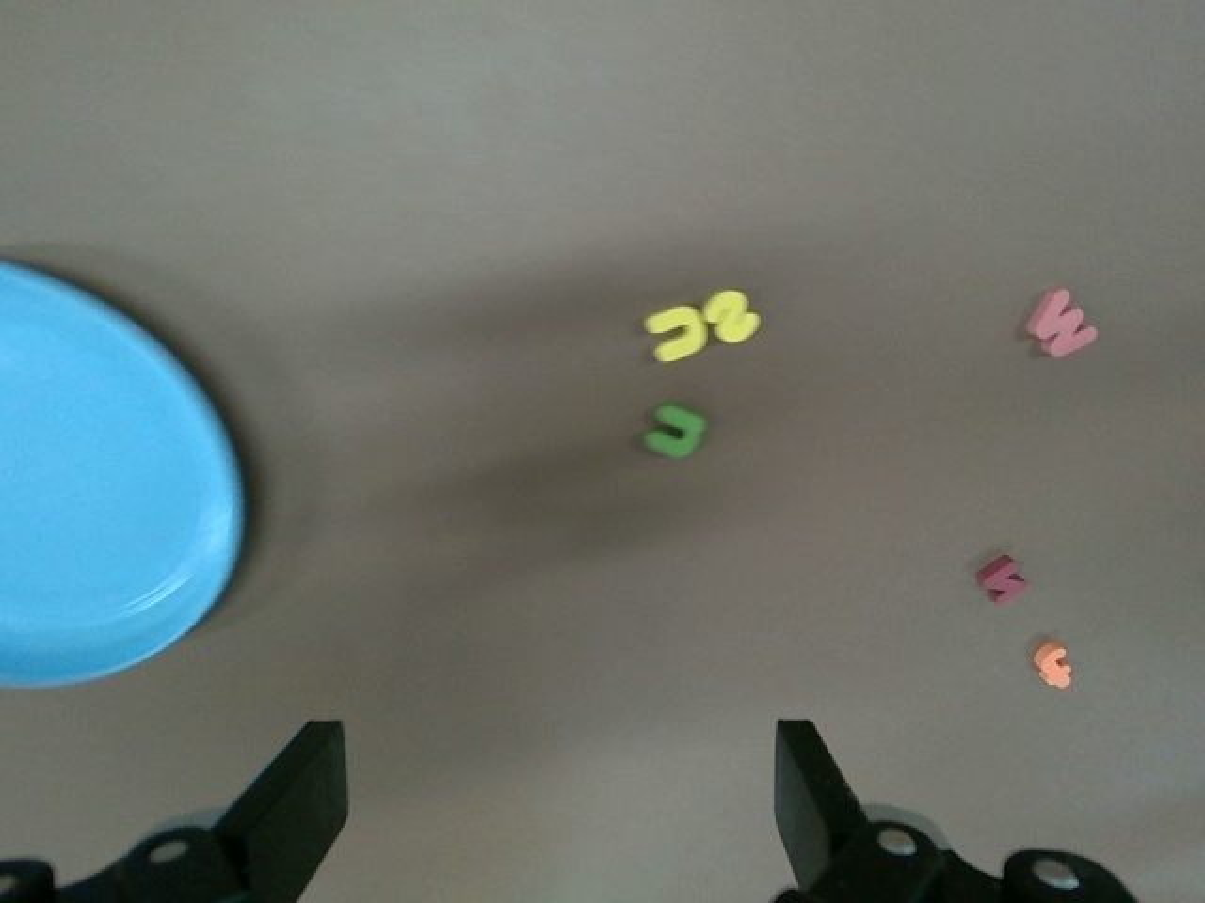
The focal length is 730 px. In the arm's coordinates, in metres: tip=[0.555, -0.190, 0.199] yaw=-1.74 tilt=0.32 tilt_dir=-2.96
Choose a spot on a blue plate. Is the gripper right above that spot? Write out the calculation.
Blue plate: pixel (119, 465)
Spot straight below the gripper: (536, 425)
Error right in the image: about -0.191 m
Error up in the image: about -0.004 m
Image right, in the arm's axes = (cos(yaw), sin(yaw)) = (cos(-1.74), sin(-1.74)) = (-0.168, -0.986)
Image up, in the arm's axes = (-sin(yaw), cos(yaw)) = (0.986, -0.168)
Move = error right * image right + error up * image up = -0.191 * (-0.168, -0.986) + (-0.004) * (0.986, -0.168) = (0.028, 0.189) m
Goal = tip + move = (0.555, -0.190) + (0.028, 0.189) = (0.583, -0.001) m
Distance to move = sqrt(0.028^2 + 0.189^2) = 0.191 m
Lined up (within 0.02 m)? 0.191 >= 0.02, so no
